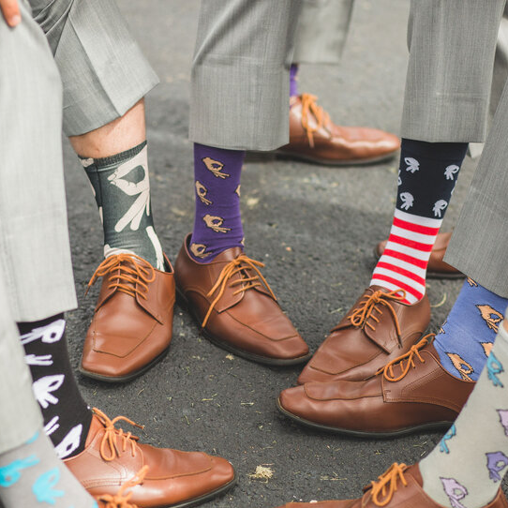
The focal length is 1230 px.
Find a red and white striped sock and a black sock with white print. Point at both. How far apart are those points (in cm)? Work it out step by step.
Red and white striped sock: at (407, 255), depth: about 180.5 cm
Black sock with white print: at (55, 384), depth: about 147.6 cm
Difference across the image: about 49.3 cm
Depth difference = 180.5 - 147.6 = 32.9 cm
Straight-line distance = sqrt(difference across the image^2 + depth difference^2) = sqrt(49.3^2 + 32.9^2) = 59.3 cm
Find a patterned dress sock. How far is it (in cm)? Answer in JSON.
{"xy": [495, 424], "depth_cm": 138.2}
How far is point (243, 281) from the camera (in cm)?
185.6
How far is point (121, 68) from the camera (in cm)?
173.0
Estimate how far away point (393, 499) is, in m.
1.487
